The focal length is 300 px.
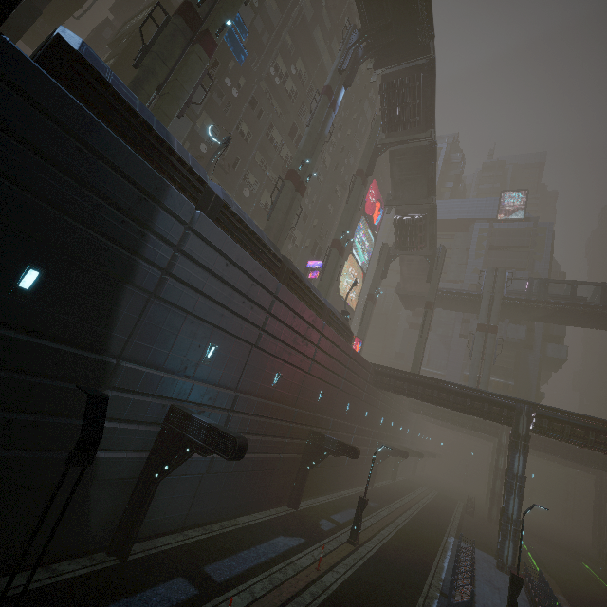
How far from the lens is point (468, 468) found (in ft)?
229

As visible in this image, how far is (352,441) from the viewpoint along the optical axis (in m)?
28.5

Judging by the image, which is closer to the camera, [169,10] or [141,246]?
[141,246]

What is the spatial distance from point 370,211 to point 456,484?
6349cm

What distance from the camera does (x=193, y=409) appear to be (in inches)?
488

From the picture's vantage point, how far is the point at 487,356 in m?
36.3

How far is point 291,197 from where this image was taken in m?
23.1

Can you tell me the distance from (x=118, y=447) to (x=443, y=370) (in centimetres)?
5231

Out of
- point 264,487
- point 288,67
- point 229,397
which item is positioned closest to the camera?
point 229,397

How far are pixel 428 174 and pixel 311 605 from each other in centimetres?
3679

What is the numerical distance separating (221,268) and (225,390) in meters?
5.53

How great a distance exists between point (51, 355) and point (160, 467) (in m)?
5.35

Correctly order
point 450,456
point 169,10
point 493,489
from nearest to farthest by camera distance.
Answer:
point 169,10 → point 493,489 → point 450,456

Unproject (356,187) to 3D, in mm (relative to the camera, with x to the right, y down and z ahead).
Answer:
(5593, -12346, 32250)

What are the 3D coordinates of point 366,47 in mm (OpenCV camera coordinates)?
(5790, -23463, 27859)

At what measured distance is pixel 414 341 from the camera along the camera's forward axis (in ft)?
190

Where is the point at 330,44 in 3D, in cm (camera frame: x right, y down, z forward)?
(328, -3146, 3681)

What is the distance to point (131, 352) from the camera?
1016cm

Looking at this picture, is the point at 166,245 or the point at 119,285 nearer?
the point at 119,285

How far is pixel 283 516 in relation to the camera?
18.0 metres

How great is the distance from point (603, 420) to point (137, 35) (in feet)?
141

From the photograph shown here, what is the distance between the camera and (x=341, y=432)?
2662 cm

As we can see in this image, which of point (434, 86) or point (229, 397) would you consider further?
point (434, 86)
